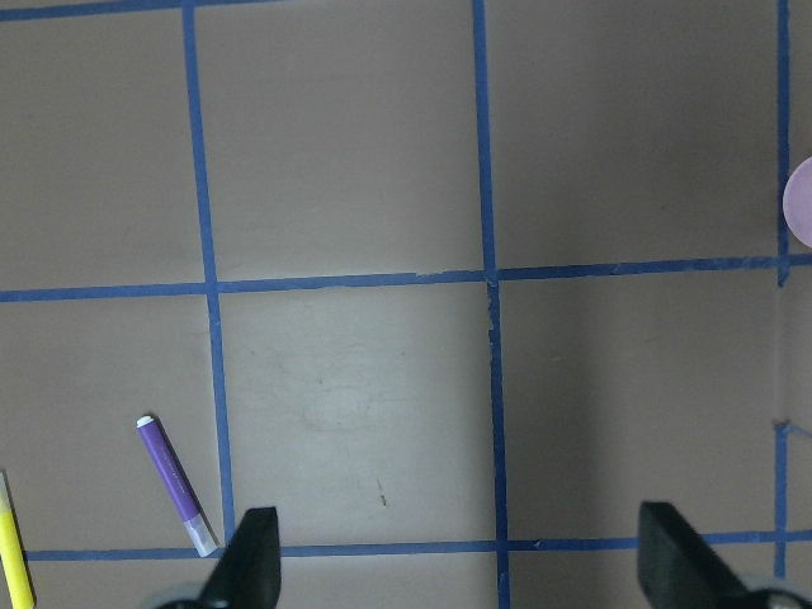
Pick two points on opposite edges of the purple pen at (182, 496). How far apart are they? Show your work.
True span ≈ 13.5 cm
Endpoints: (142, 416), (210, 552)
Apparent span = sqrt((210 - 142)^2 + (552 - 416)^2) = 152 px
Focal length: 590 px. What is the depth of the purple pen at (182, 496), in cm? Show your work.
Depth = focal length * true span / apparent span = 590 * 13.5 / 152 = 52.4 cm
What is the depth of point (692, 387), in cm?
50.3
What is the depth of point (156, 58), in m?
0.496
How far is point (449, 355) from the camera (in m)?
0.508
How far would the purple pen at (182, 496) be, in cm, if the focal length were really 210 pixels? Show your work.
Depth = focal length * true span / apparent span = 210 * 13.5 / 152 = 18.7 cm
